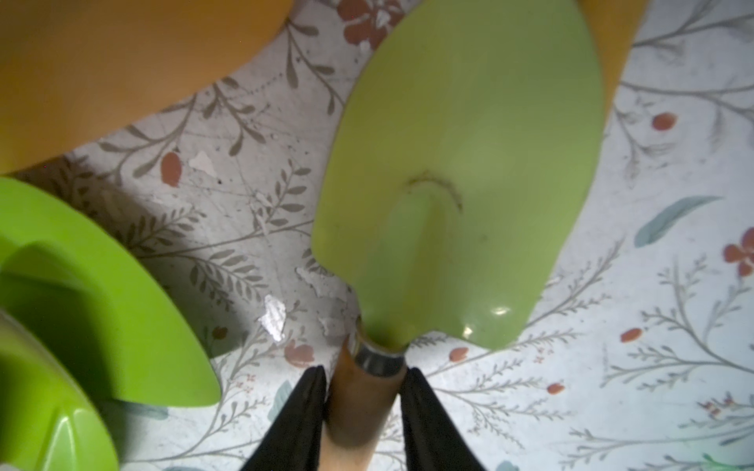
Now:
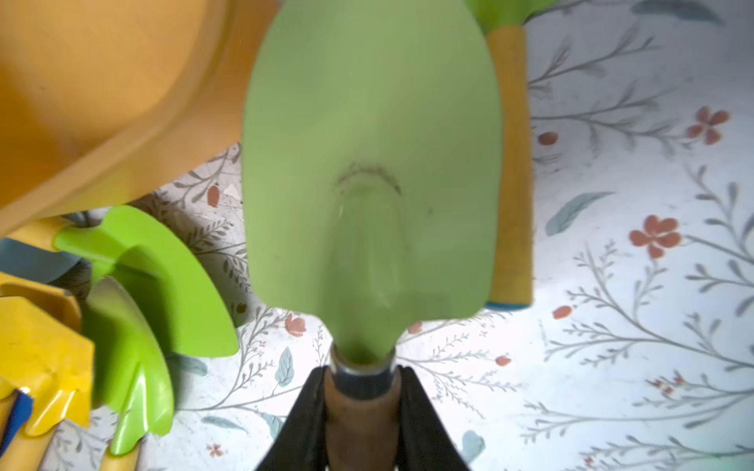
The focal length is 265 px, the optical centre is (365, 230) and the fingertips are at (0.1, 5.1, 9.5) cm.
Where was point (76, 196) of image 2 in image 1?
out of view
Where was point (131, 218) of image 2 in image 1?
[24, 199]
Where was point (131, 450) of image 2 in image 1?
out of view
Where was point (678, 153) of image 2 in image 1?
out of view
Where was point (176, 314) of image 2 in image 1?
[115, 345]
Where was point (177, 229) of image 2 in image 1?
[109, 218]
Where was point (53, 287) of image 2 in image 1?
out of view
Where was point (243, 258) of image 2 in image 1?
[222, 264]
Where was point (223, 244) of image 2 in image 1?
[190, 243]
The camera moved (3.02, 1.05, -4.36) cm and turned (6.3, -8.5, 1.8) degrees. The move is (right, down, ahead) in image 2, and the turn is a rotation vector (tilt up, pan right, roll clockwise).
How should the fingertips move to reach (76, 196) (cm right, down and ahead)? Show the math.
In image 1: out of view, so can't triangulate
Depth ≈ 8.4 cm
Right of the camera = (x - centre x) · depth / focal length = (76 - 365) · 8.4 / 265 = -9.2 cm
Down from the camera = (y - centre y) · depth / focal length = (196 - 230) · 8.4 / 265 = -1.1 cm
Offset = (right, down, depth) - fingertips = (-9.2, -1.1, 8.4) - (0.1, 5.1, 9.5) = (-9.3, -6.2, -1.1) cm
If I closed now, would that point be between the fingertips? no
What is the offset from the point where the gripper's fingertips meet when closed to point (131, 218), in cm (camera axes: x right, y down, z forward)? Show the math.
In image 1: (24, 199)
Lens distortion: small
Corrected for the turn = (24, 199) rotated by (-6.3, 8.5, -1.8) degrees = (113, 239)
Disparity in y = 239 - 218 = 21 px
Pixels from centre = 239 - 230 = 9 px
Depth = (focal length · move down - pixels from centre · move ahead) / disparity = (265 · 1.05 - 9 · (-4.36)) / 21 = (278.25 - (-39.24)) / 21 = 317.49 / 21 = 15.1 cm
Right of the camera = (x - centre x) · depth / focal length = (131 - 365) · 15.1 / 265 = -13.3 cm
Down from the camera = (y - centre y) · depth / focal length = (218 - 230) · 15.1 / 265 = -0.7 cm
Offset = (right, down, depth) - fingertips = (-13.3, -0.7, 15.1) - (0.1, 5.1, 9.5) = (-13.4, -5.8, 5.6) cm
If I closed now, would that point be between the fingertips? no
